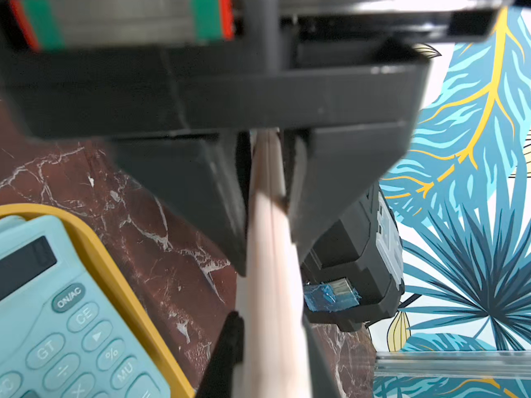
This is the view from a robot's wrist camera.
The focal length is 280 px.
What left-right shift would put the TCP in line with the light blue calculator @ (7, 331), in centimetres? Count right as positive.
-13.7

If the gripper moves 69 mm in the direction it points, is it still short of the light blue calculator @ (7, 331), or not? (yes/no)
no

